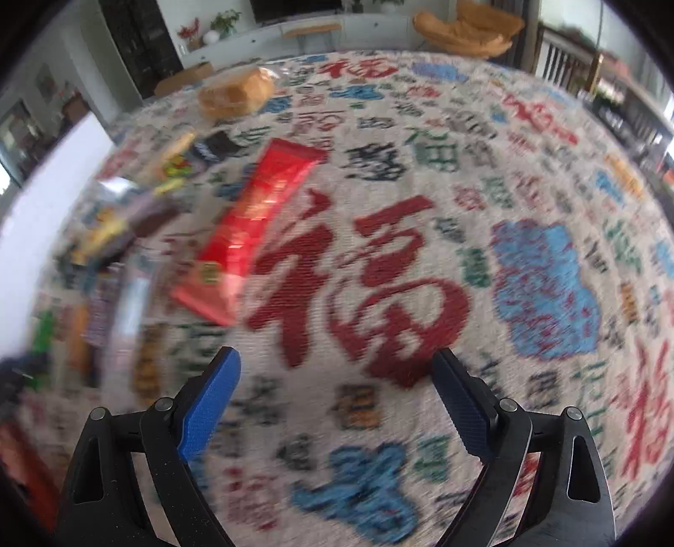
Query: What's farther from the viewpoint: the long red snack packet at (261, 219) or the bread bag at (236, 94)?
Result: The bread bag
Query: please estimate depth for the surface at (408, 432)
A rough figure will do.
Result: Roughly 12cm
Query: What distance separates the surface at (356, 473) from the camera? A rough figure will do.
Result: Roughly 11cm
